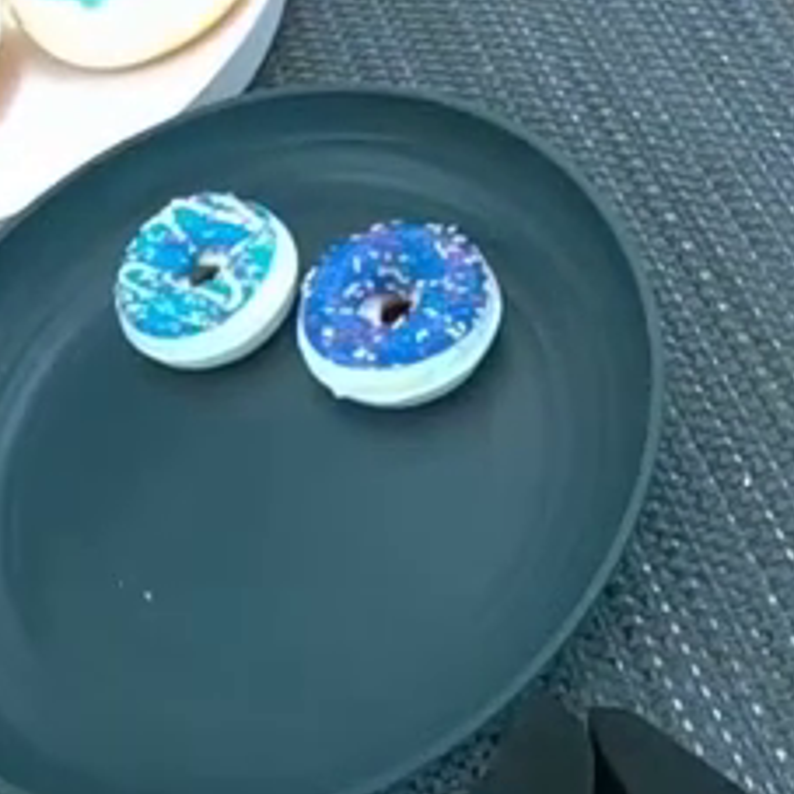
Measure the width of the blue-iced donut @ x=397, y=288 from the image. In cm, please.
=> 4.8 centimeters
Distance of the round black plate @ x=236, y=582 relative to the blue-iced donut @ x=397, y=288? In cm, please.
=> 8.2 centimeters
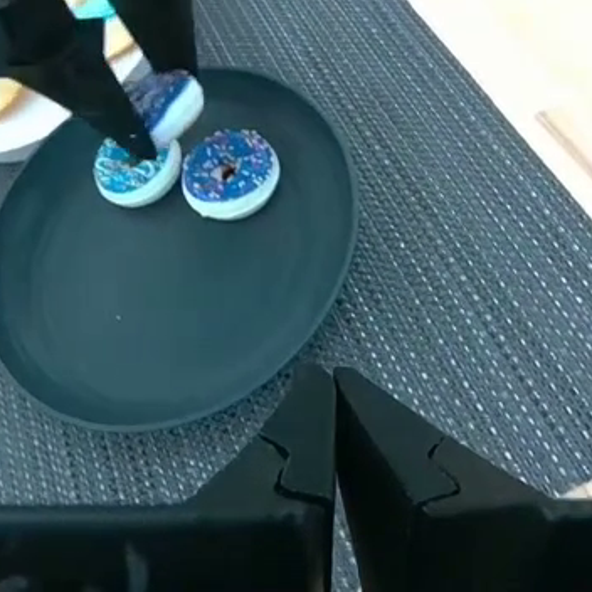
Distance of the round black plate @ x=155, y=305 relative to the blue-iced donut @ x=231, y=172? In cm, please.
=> 7.7 centimeters
